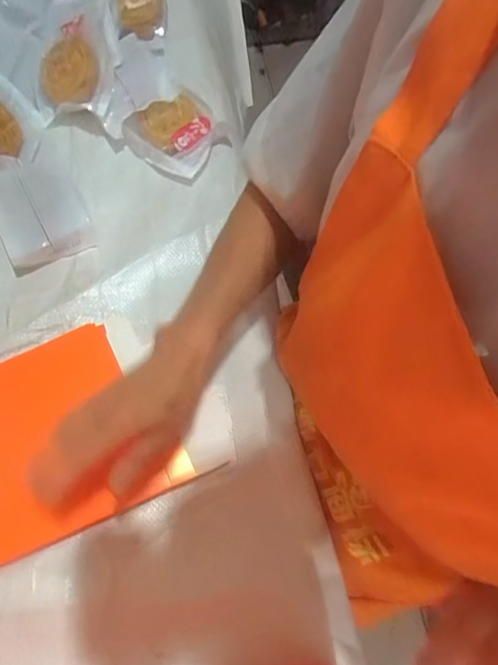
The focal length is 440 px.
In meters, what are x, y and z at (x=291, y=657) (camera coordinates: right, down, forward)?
(0.033, 0.268, 0.321)

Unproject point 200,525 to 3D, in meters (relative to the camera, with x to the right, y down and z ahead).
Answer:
(-0.045, 0.176, 0.361)

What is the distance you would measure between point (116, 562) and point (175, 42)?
61.7 centimetres

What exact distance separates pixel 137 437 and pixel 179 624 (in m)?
0.17

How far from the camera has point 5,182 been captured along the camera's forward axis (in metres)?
0.46

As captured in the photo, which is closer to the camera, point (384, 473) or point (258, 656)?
point (384, 473)

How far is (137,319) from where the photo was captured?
0.45 m

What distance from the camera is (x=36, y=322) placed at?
422 mm

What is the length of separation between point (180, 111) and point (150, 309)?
23.0cm

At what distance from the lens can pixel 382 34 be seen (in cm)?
23.3

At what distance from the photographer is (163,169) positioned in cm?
52.6

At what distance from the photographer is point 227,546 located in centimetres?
36.0

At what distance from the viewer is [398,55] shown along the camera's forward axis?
0.692 feet

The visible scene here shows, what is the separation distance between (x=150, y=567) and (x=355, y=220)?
30.5 cm

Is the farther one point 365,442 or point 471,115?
point 365,442

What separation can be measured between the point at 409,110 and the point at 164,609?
0.36 meters

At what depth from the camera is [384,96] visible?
0.711ft

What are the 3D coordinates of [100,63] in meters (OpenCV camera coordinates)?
(-0.174, -0.282, 0.535)

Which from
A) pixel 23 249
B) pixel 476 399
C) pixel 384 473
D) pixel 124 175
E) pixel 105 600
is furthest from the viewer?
pixel 124 175

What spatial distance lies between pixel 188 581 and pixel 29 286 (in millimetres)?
331

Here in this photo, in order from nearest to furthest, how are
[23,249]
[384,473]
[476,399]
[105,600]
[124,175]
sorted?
[476,399] → [384,473] → [105,600] → [23,249] → [124,175]

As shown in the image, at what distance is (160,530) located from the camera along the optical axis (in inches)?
13.81
